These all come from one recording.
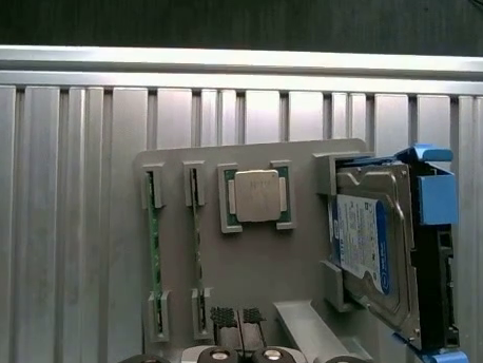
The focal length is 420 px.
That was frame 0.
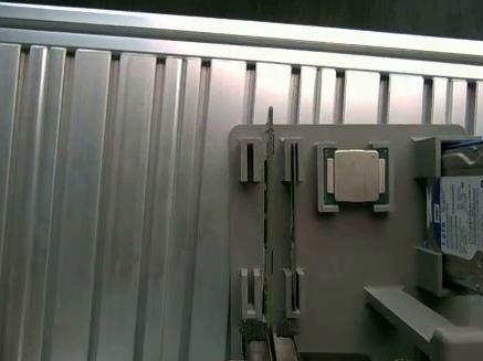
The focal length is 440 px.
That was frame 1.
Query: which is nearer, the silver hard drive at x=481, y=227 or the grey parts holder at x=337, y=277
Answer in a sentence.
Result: Measured from the camera, the closer of the silver hard drive at x=481, y=227 and the grey parts holder at x=337, y=277 is the silver hard drive.
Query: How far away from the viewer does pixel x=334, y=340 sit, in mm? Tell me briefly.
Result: The camera is separated from pixel x=334, y=340 by 372 millimetres.
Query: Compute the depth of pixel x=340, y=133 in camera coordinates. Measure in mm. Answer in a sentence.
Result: From where the picture was taken, pixel x=340, y=133 is about 376 millimetres away.
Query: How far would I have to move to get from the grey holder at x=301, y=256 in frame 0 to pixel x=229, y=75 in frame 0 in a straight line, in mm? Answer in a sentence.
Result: The distance from the grey holder at x=301, y=256 in frame 0 to pixel x=229, y=75 in frame 0 is 175 millimetres.
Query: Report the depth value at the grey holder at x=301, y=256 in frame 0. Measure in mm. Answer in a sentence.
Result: The depth of the grey holder at x=301, y=256 in frame 0 is 374 millimetres.
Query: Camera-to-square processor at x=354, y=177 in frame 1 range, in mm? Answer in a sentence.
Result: The image puts the square processor at x=354, y=177 in frame 1 at a depth of 361 millimetres.
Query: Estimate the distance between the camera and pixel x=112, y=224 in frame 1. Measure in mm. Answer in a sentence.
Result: From where the picture was taken, pixel x=112, y=224 in frame 1 is about 378 millimetres away.
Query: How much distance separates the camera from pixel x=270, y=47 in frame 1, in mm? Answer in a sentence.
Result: The z-distance from the camera to pixel x=270, y=47 in frame 1 is 384 millimetres.
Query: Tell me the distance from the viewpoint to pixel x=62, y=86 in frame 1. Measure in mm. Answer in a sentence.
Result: Measured from the camera, pixel x=62, y=86 in frame 1 is 380 millimetres away.
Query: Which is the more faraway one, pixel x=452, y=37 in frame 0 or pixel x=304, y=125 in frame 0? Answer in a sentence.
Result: Of the two, pixel x=452, y=37 in frame 0 and pixel x=304, y=125 in frame 0, the farther is pixel x=452, y=37 in frame 0.
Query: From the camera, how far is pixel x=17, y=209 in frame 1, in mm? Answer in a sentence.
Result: Pixel x=17, y=209 in frame 1 appears at a camera distance of 376 millimetres.
